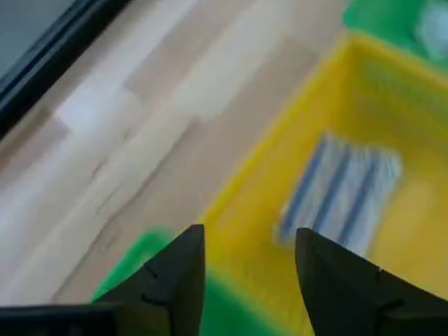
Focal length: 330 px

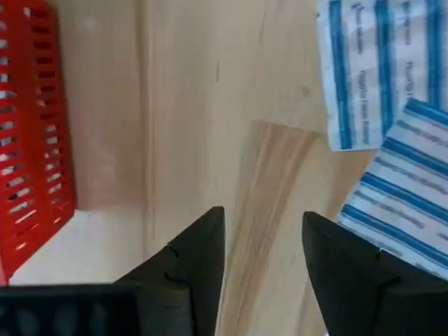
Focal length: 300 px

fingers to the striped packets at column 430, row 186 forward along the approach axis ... 1.2 centimeters
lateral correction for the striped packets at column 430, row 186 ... right
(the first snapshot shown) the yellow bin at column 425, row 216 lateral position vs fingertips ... 11.3 centimeters to the right
